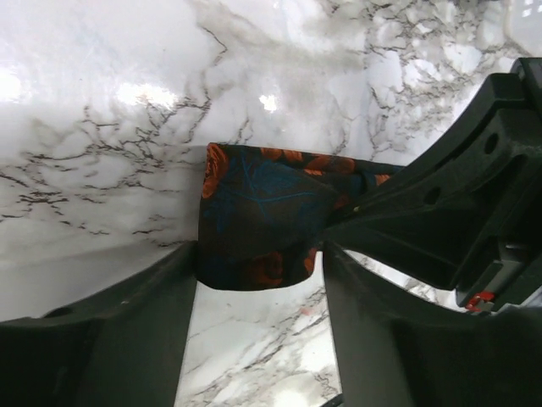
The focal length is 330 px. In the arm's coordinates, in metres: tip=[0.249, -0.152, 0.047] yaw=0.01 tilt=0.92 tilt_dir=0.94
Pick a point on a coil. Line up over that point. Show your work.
Coil: pixel (258, 216)
Where the gripper would land: (244, 243)
Error right in the image: about 0.007 m
Error up in the image: about 0.012 m
Image right, in the arm's axes = (cos(yaw), sin(yaw)) = (cos(0.01), sin(0.01)) = (1.000, 0.010)
Image up, in the arm's axes = (-sin(yaw), cos(yaw)) = (-0.010, 1.000)
Move = error right * image right + error up * image up = 0.007 * (1.000, 0.010) + 0.012 * (-0.010, 1.000) = (0.007, 0.012) m
Goal = tip + move = (0.249, -0.152) + (0.007, 0.012) = (0.256, -0.140) m
Length of the move = sqrt(0.007^2 + 0.012^2) = 0.014 m
Lined up to begin with (within 0.02 m)? 0.014 < 0.02, so yes
